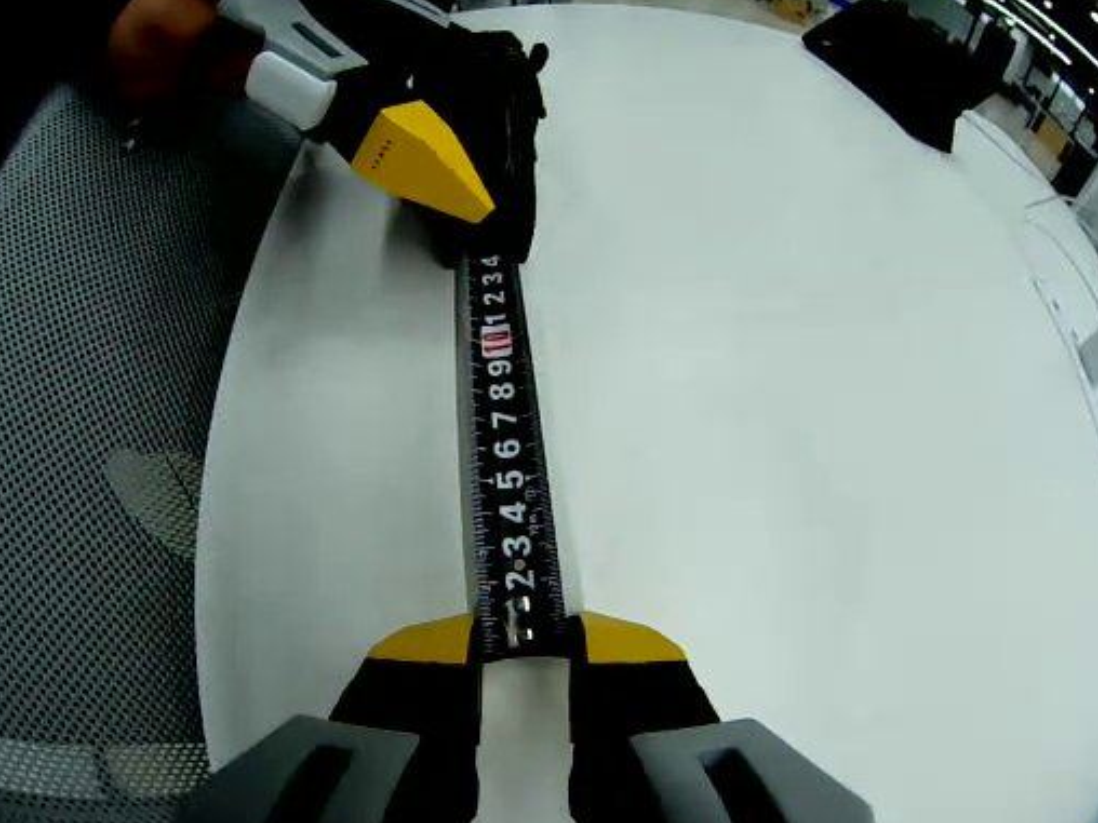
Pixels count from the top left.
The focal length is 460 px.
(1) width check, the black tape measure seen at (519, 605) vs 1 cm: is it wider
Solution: yes
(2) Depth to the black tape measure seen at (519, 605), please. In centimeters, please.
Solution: 10.8 cm
